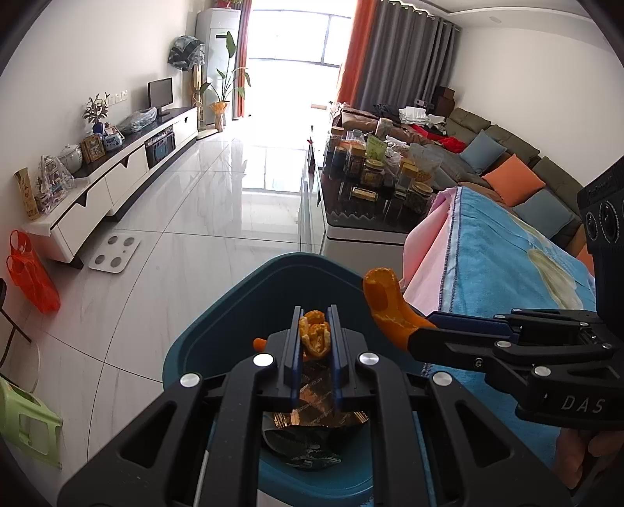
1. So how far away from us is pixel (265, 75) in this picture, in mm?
approx. 3172 millimetres
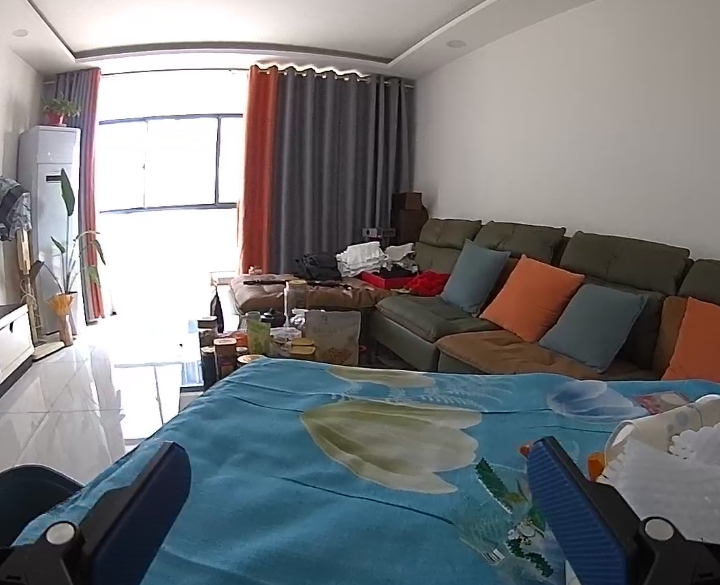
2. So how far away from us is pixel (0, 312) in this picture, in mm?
approx. 1898 millimetres
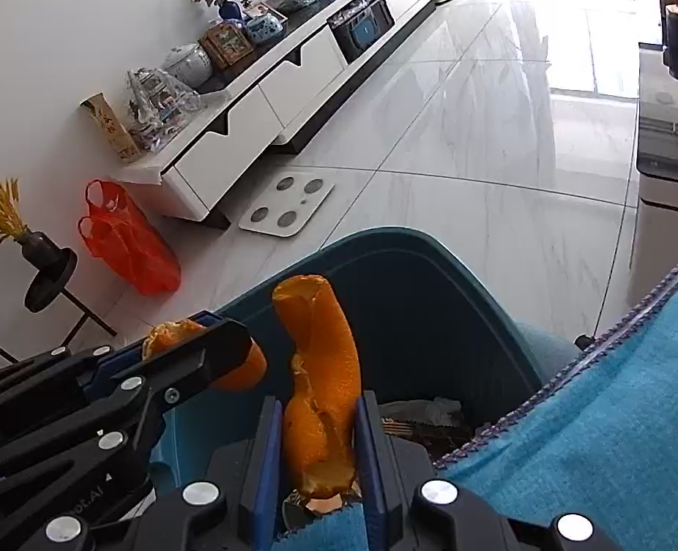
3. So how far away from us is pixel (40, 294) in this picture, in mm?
approx. 1207 millimetres
